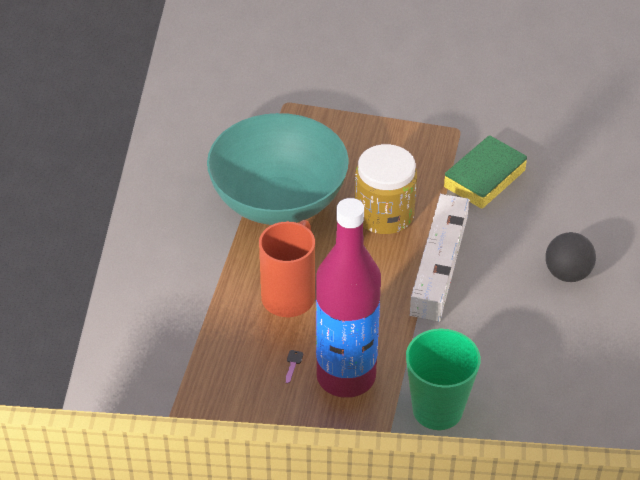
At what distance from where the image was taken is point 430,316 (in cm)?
187.9

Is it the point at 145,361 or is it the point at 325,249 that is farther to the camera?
the point at 325,249

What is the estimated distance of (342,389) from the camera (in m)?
1.787

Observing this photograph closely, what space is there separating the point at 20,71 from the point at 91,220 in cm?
49.4

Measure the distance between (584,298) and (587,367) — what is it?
116 mm

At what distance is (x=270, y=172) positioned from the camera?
2062 millimetres

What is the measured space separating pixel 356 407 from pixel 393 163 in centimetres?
35.0

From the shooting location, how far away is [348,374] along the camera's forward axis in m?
1.764

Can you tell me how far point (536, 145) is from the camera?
2112 millimetres

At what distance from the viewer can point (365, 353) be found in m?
1.744

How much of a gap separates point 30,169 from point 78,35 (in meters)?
0.434

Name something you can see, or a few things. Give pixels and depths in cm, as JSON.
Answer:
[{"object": "box", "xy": [439, 258], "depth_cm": 190.5}, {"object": "mug", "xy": [287, 278], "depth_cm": 183.1}]

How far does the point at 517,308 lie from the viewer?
189.9 cm

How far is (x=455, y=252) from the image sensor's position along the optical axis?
1917 mm

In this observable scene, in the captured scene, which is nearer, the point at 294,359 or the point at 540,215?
the point at 294,359

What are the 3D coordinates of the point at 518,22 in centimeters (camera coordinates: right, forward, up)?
(31.8, 230.7, 34.8)

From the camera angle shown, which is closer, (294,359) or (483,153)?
(294,359)

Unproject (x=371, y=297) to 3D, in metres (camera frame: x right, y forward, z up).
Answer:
(0.060, 1.674, -0.067)
